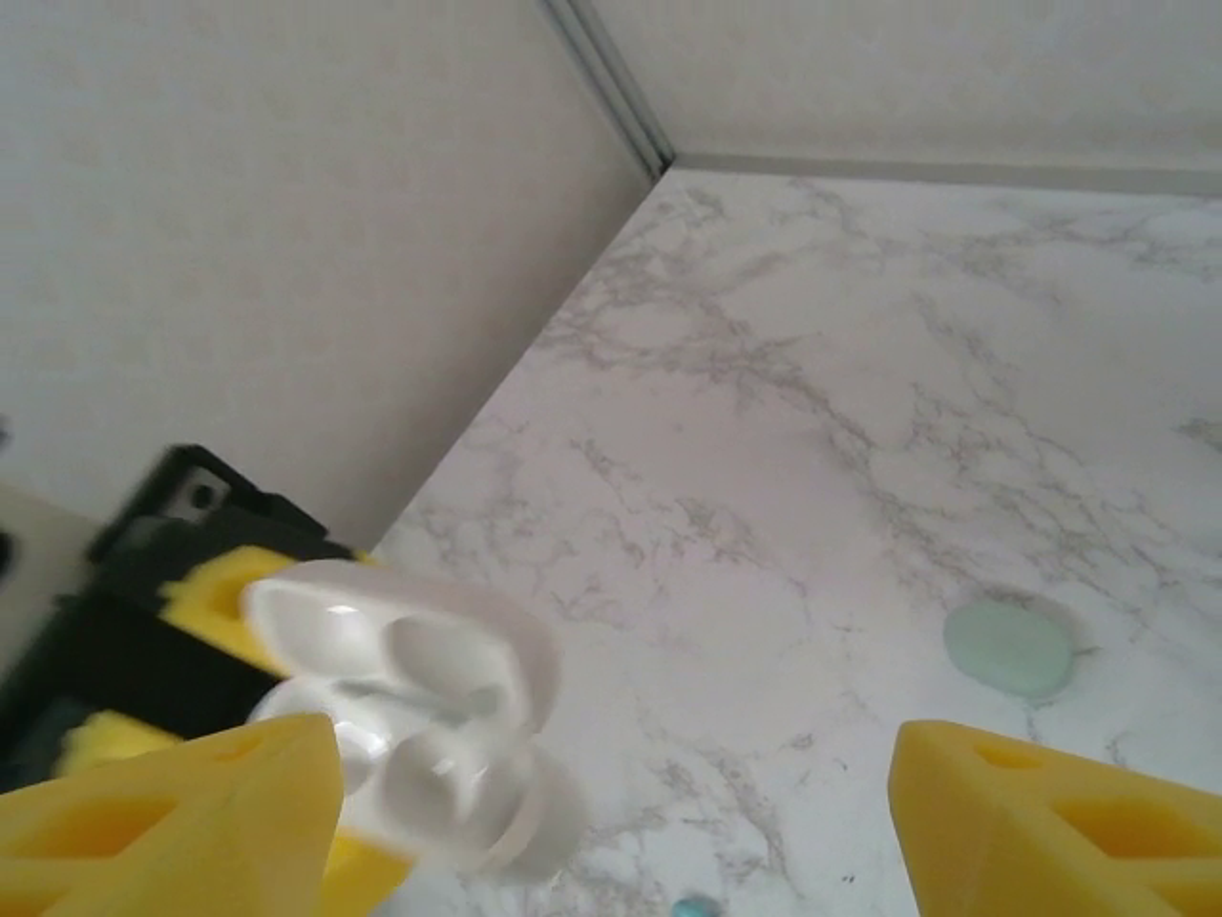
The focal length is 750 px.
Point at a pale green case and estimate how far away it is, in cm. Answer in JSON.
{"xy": [1009, 646], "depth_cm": 39.3}
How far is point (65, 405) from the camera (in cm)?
58.0
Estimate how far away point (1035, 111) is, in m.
0.543
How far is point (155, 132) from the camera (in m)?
0.565
